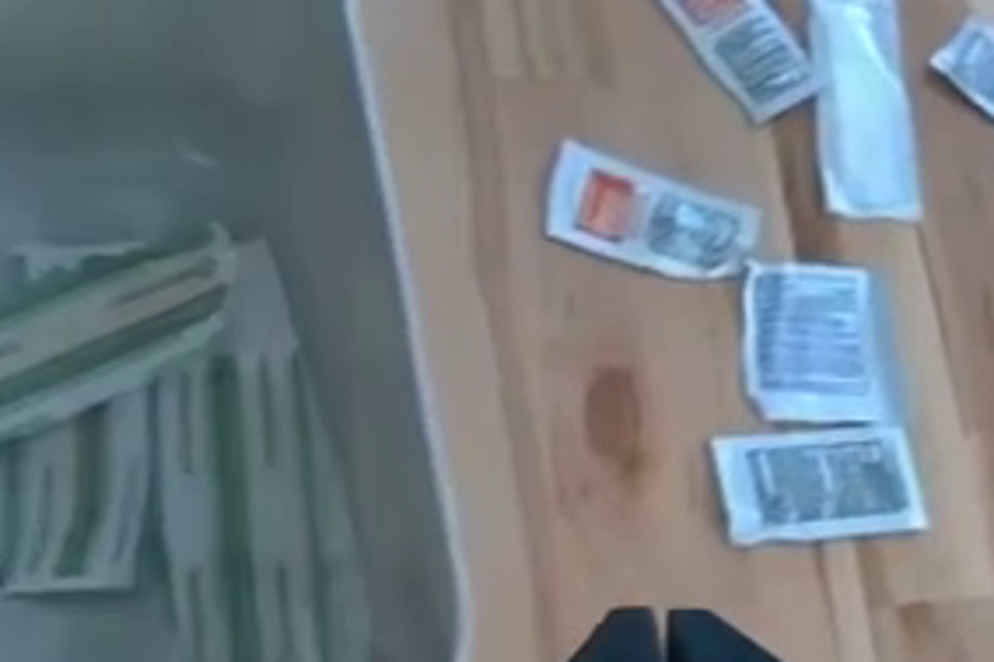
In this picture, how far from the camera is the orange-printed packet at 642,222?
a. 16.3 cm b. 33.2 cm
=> b
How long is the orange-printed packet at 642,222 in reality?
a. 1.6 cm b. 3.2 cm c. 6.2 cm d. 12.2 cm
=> c
